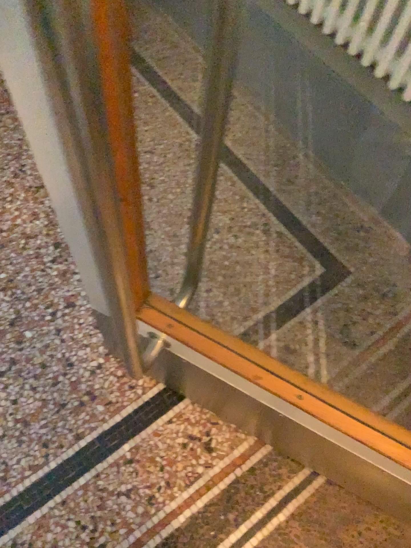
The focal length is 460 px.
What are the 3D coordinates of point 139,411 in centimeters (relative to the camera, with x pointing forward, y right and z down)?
(112, -16, 35)

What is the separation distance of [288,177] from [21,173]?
0.86 meters

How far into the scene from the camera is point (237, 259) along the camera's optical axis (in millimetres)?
1338

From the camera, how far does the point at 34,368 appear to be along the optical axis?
1151 mm

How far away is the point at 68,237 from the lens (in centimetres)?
65

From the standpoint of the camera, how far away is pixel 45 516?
1000mm

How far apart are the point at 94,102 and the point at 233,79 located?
1482 millimetres

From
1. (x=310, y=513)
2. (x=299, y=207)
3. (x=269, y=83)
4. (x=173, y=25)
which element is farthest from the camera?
(x=173, y=25)

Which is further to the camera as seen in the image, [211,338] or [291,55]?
[291,55]

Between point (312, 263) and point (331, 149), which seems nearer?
point (312, 263)

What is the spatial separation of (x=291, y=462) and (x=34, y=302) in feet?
2.55

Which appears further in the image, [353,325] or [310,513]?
[353,325]

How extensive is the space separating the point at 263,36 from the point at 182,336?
112cm

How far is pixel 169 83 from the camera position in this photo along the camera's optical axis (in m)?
1.65

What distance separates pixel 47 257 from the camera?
4.27 feet

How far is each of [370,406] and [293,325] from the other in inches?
11.1

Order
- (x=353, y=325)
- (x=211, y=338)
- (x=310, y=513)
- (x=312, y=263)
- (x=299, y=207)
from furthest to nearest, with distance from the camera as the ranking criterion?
(x=299, y=207) → (x=312, y=263) → (x=353, y=325) → (x=310, y=513) → (x=211, y=338)

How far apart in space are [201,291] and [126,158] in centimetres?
84

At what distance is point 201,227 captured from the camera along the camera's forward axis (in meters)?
0.70

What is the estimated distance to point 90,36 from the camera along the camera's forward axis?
0.21 metres

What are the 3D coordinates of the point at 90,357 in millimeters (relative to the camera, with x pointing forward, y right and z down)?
(1169, -294, 228)

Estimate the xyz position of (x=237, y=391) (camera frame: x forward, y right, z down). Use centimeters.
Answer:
(87, 6, 23)

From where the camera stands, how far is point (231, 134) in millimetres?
1569
